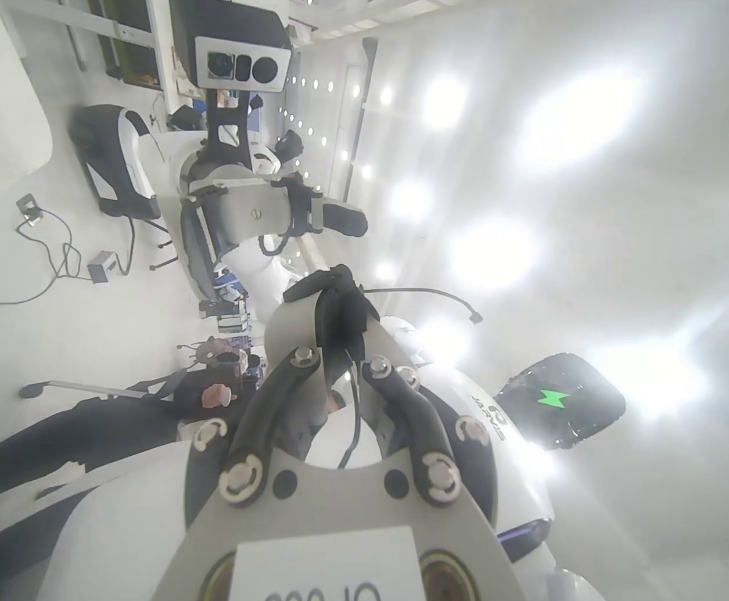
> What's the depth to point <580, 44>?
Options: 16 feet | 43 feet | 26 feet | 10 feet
10 feet
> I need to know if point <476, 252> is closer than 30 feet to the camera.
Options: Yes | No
Yes
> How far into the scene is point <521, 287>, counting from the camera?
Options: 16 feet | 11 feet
11 feet
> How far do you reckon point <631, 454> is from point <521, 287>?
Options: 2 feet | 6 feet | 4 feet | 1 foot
6 feet
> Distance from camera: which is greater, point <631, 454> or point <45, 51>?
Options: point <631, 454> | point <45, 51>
point <631, 454>
